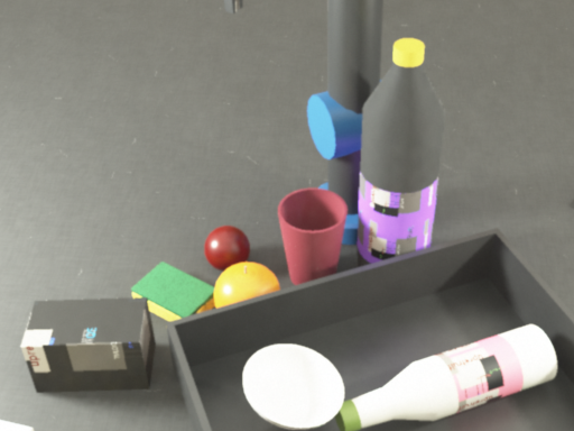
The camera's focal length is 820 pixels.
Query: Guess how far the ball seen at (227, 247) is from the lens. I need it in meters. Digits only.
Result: 0.989
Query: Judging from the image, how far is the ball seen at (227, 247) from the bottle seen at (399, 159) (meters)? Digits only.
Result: 0.249
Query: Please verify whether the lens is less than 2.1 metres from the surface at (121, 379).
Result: Yes.
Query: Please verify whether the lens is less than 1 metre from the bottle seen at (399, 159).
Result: Yes.
